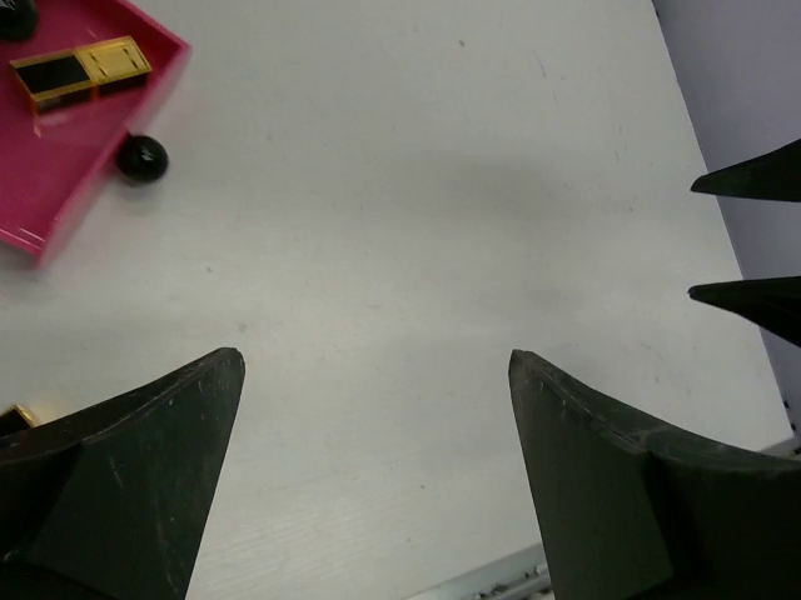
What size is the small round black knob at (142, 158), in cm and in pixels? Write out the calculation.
Actual size ≈ 2.9 cm
Opposite edges: (125, 176), (159, 142)
Apparent size = √((159 - 125)² + (176 - 142)²) = 48 px
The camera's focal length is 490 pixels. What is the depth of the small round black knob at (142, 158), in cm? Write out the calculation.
Depth = focal length · actual size / apparent size = 490 · 2.9 / 48 = 29.6 cm
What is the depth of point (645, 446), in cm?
7.5
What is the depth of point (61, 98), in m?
0.295
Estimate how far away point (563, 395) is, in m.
0.103
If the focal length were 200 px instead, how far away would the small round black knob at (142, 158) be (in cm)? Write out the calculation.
Depth = focal length · actual size / apparent size = 200 · 2.9 / 48 = 12.1 cm
